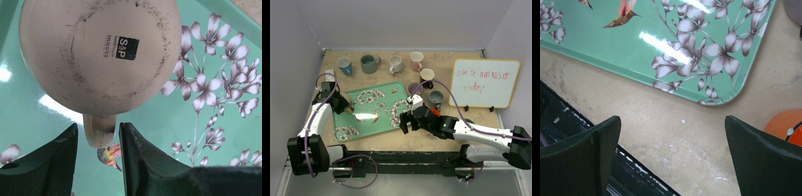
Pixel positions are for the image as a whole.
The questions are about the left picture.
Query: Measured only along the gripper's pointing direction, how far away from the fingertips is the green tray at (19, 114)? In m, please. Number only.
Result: 0.030
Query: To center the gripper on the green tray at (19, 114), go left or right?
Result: left
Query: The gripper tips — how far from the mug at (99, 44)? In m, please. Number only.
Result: 0.073
